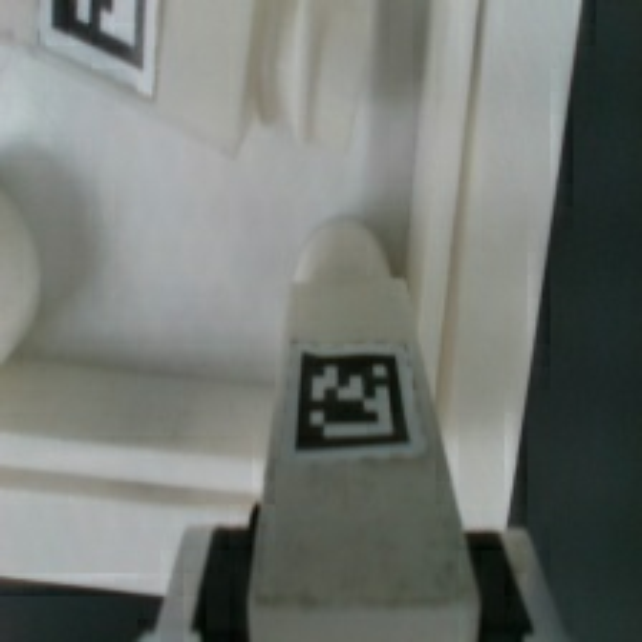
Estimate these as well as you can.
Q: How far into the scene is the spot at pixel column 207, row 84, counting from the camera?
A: 0.103 m.
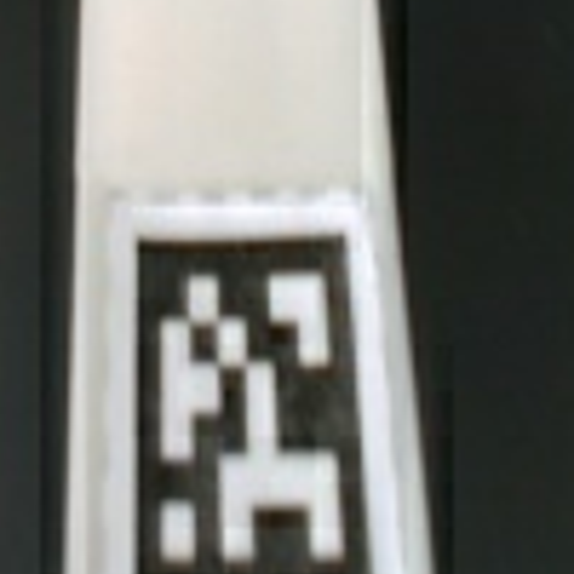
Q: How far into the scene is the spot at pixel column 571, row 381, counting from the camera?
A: 0.182 m.
